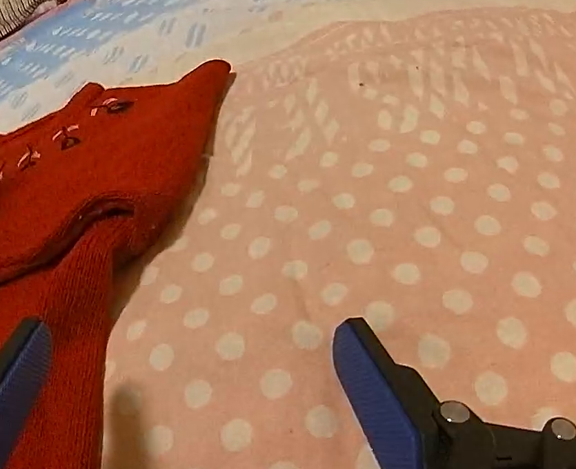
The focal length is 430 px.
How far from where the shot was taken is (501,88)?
0.659 ft

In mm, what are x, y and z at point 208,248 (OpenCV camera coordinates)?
(-33, 6, 173)

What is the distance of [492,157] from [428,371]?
0.333 feet

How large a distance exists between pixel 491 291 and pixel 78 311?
0.492ft

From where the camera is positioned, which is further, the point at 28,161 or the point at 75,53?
the point at 75,53

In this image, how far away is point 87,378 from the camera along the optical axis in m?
0.13

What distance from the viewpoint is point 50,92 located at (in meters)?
0.43

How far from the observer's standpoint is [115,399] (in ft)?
0.42

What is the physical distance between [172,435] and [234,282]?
0.199 feet

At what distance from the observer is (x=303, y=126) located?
22.4 cm

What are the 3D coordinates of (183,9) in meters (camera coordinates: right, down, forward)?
(-0.128, -0.300, 0.498)

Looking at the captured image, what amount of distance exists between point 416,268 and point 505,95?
124 mm

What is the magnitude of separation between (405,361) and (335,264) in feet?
0.15

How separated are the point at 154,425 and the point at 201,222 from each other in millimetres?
95

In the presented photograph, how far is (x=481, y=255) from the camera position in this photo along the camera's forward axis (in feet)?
0.44

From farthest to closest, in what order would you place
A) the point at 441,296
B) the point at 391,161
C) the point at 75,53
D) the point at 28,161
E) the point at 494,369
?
the point at 75,53
the point at 28,161
the point at 391,161
the point at 441,296
the point at 494,369

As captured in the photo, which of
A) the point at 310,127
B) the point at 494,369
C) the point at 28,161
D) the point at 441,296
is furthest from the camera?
the point at 28,161

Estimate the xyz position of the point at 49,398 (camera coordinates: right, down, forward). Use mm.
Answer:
(-82, 61, 126)

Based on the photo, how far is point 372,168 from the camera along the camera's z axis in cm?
18.2

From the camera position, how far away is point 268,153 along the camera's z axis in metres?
0.22

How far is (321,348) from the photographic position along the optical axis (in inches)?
4.98

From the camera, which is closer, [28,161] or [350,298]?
[350,298]

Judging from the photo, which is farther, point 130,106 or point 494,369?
point 130,106
